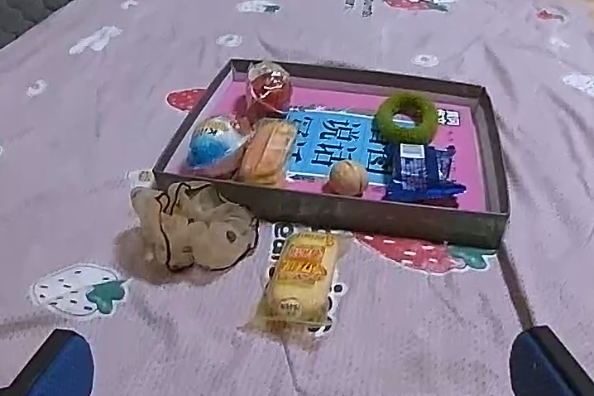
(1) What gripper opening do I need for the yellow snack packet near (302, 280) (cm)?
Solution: 4.2 cm
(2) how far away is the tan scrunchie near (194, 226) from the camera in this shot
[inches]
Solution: 13.9 in
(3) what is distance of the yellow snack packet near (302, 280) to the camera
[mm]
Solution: 328 mm
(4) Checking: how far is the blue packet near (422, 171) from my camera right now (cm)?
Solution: 43.5 cm
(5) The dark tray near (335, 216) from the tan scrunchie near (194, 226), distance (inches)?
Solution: 4.7 in
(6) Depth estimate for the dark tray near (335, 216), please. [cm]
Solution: 41.4 cm
